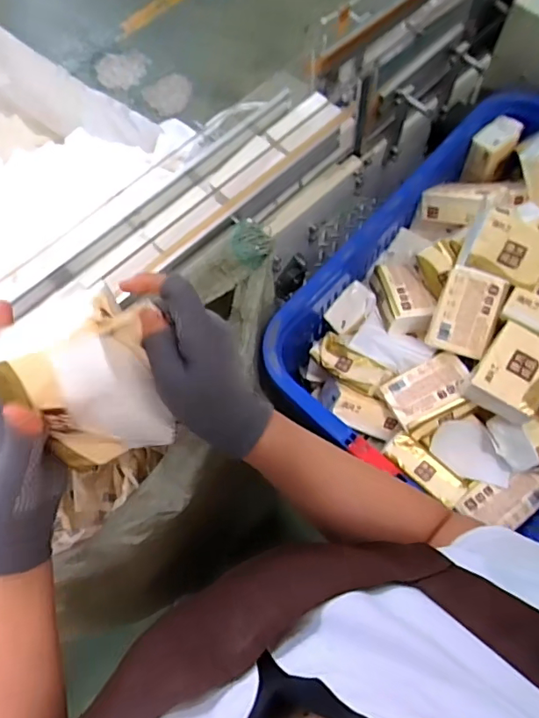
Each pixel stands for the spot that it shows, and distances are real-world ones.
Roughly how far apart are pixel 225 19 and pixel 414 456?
6.857 feet

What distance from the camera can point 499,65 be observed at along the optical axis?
977mm

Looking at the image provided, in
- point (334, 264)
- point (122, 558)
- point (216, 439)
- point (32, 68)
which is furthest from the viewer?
point (32, 68)

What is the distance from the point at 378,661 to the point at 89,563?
595mm

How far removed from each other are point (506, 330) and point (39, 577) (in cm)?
65.7

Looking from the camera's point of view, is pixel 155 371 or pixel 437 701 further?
pixel 155 371

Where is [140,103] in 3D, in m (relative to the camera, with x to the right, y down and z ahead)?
(-0.517, -1.022, 2.054)

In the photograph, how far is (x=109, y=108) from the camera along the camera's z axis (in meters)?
1.417

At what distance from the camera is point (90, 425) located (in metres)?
0.363

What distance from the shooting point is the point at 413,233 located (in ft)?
3.008

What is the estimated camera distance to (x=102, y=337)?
341 mm

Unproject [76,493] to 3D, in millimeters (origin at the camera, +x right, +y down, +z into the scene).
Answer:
(-293, 205, 782)

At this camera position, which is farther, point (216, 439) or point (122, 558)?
point (122, 558)

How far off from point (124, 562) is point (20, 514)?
45.7 centimetres

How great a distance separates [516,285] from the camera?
761 millimetres

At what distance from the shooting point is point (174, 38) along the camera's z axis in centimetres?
214.8

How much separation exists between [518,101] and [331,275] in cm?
46.0

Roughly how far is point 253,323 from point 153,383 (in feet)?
1.345

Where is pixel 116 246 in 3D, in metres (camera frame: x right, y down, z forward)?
(-0.234, -0.172, 0.785)

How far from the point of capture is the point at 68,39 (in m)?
2.231

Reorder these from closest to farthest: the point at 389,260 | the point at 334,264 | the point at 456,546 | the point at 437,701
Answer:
the point at 437,701, the point at 456,546, the point at 334,264, the point at 389,260

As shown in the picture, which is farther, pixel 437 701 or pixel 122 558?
pixel 122 558

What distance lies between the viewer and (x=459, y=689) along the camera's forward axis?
226 millimetres
